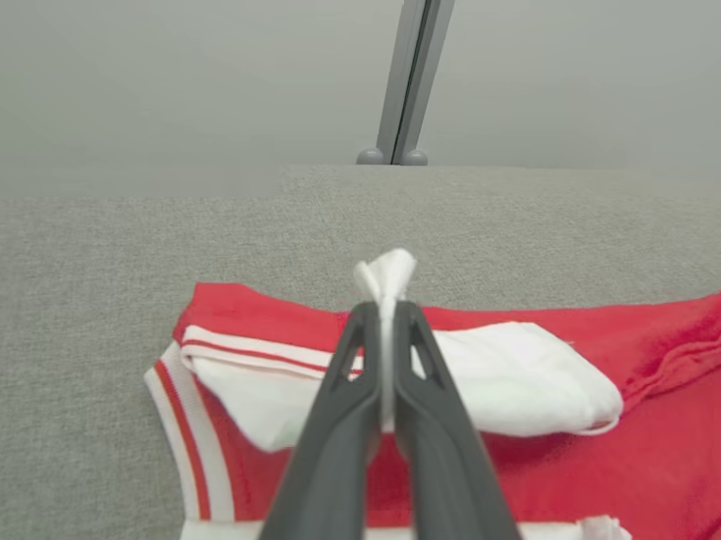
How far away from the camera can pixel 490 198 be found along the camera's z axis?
36.6 cm

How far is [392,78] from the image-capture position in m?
0.632

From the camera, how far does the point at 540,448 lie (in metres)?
0.184

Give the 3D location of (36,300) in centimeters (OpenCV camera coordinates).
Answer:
(-14.3, 1.4, 22.3)

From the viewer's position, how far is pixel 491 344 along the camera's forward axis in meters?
0.157

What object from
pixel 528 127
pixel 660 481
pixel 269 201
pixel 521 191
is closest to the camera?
pixel 660 481

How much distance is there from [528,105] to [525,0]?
146 mm

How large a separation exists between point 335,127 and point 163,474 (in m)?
0.556

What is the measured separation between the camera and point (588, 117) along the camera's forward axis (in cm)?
73.8

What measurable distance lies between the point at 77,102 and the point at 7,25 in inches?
3.63

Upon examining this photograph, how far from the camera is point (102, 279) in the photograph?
0.238m

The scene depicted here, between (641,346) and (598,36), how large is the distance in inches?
23.57

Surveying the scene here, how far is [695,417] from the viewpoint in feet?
0.681

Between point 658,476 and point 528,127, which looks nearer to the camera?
point 658,476

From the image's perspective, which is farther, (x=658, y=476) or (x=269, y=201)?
(x=269, y=201)

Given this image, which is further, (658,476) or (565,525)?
(658,476)

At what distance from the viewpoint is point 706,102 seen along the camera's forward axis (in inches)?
30.34

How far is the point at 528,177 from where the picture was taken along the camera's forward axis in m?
0.417

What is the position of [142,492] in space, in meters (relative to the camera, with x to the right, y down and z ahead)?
(-0.072, 0.074, 0.162)

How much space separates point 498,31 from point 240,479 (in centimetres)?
63.8

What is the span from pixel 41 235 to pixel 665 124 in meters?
0.892

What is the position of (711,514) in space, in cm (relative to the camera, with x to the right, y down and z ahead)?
(13.7, 9.6, 17.1)

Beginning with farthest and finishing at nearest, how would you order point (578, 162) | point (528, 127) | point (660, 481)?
point (578, 162) > point (528, 127) > point (660, 481)
